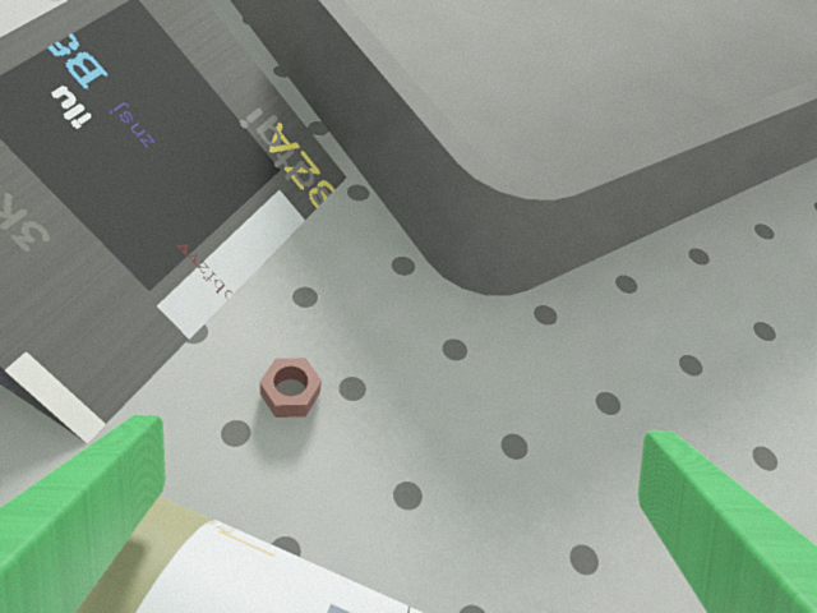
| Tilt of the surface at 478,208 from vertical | 0 deg |
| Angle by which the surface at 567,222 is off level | 90 deg |
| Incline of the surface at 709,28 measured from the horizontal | 0 deg |
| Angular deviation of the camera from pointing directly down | 36 deg |
